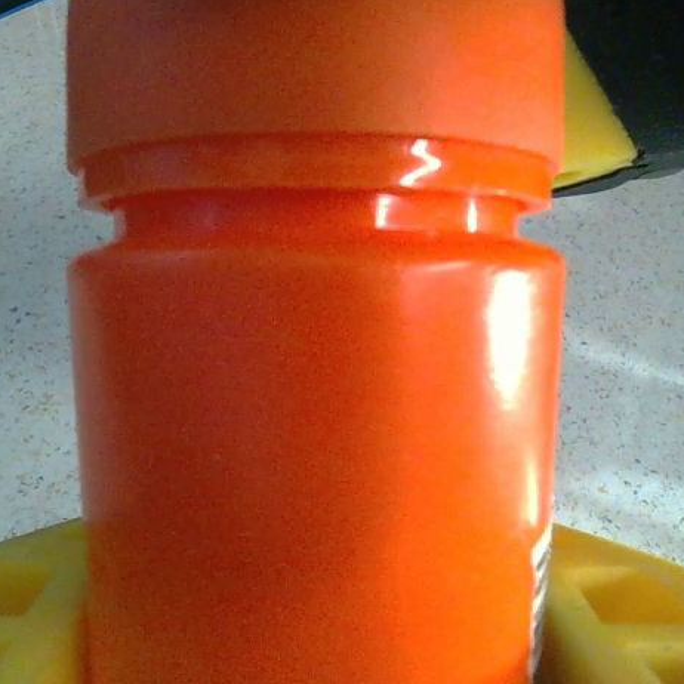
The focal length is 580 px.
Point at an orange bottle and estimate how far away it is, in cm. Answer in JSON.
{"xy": [316, 317], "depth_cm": 4.8}
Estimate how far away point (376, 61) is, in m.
0.05
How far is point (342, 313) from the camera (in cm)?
4.8
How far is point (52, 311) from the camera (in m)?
0.34
